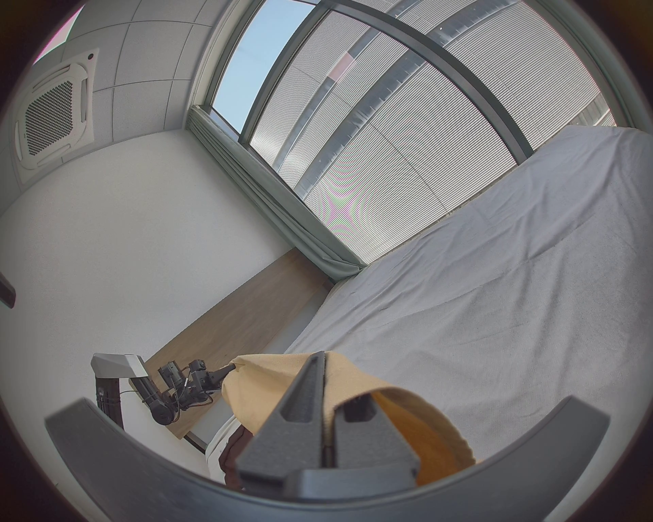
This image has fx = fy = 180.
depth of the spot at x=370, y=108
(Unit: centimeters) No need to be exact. Maybe 87 cm.
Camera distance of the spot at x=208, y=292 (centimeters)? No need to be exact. Its depth is about 95 cm.
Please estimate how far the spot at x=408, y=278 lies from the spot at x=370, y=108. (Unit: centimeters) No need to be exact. roughly 104 cm
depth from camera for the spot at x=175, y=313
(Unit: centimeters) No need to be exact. About 78 cm.
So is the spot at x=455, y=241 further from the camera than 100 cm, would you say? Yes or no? no
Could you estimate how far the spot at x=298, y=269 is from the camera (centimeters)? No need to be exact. The depth is 140 cm.
